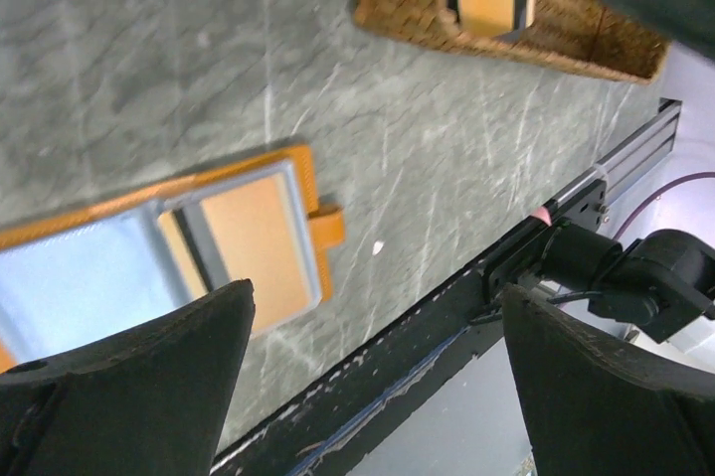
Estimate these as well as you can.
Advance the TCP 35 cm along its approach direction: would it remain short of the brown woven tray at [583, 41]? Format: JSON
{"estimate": false}
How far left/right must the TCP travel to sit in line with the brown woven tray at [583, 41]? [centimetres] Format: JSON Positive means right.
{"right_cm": 16.0}
